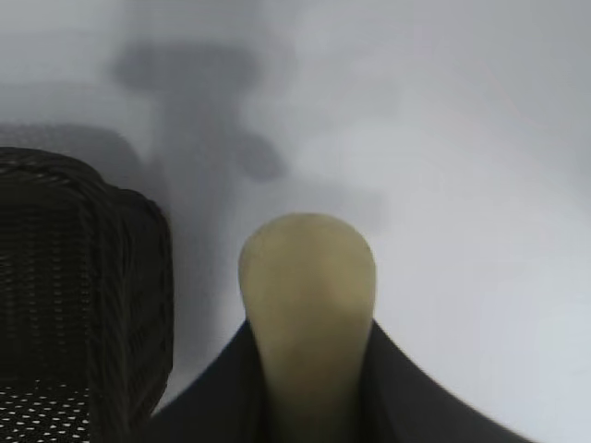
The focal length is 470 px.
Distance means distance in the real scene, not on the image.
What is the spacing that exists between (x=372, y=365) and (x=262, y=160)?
0.796ft

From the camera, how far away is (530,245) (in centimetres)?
28.2

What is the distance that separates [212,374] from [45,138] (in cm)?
32.4

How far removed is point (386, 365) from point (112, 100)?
0.313 meters

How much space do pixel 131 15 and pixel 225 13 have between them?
0.068m

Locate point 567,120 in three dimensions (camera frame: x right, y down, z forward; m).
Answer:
(0.158, -0.054, 0.282)

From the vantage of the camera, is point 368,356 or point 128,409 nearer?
point 368,356

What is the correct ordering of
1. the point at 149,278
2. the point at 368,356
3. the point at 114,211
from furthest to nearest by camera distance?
the point at 149,278 > the point at 114,211 > the point at 368,356

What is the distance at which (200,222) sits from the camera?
32.3cm

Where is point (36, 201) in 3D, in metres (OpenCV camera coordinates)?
(-0.188, -0.007, 0.344)

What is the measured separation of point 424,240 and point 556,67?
0.128m

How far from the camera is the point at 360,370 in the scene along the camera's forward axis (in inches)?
3.30

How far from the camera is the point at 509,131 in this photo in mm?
287

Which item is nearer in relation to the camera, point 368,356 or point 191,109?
point 368,356

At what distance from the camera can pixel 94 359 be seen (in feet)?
0.683

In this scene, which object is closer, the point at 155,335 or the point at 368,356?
the point at 368,356

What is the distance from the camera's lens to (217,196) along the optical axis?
1.055 feet

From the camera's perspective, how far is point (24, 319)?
345 millimetres

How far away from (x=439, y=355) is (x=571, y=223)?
109 millimetres

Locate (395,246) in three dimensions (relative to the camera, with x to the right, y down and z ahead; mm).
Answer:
(61, 22, 297)

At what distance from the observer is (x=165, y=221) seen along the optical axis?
31.3cm

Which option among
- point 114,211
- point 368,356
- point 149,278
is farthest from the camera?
point 149,278

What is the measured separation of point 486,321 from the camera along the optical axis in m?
0.285
